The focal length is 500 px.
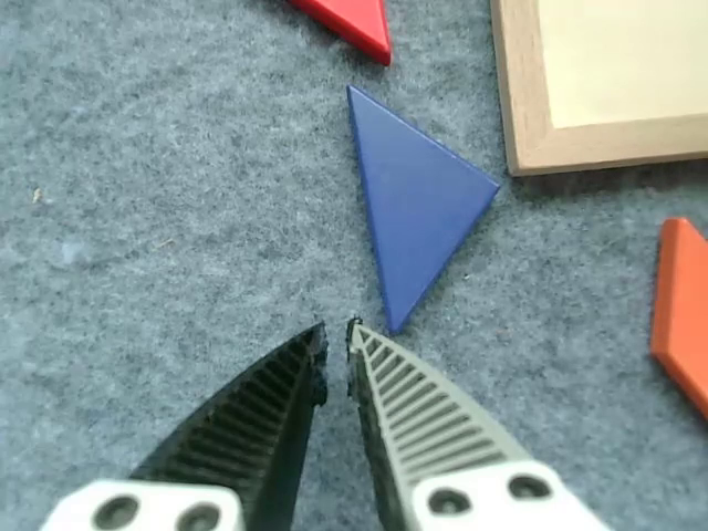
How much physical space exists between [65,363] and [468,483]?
0.373 feet

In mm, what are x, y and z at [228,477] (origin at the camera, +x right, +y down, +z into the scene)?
(-20, 34, 82)

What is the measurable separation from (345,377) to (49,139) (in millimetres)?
106

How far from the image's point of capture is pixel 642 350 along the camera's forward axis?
0.130m

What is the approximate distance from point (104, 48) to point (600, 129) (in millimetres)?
135

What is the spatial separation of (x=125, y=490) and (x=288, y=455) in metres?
0.032

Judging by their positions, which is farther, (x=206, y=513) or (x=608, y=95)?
(x=608, y=95)

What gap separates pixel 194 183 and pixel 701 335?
0.443 feet

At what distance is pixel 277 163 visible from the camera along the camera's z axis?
0.137 meters

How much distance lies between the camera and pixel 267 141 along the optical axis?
138 millimetres

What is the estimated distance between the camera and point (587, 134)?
0.125m

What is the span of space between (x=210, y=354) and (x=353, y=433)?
0.143ft

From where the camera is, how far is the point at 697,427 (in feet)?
0.420

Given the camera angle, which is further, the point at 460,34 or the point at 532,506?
the point at 460,34

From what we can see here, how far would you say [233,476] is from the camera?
8.2cm

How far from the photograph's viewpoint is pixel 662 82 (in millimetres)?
131

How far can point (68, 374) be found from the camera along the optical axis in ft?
0.446

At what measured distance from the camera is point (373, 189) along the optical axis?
0.414 feet

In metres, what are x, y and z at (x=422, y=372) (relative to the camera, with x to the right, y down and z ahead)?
(0.014, 0.022, 0.105)

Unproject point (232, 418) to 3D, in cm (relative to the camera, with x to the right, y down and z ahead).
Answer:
(-2.3, 2.9, 9.5)

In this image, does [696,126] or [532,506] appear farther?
[696,126]
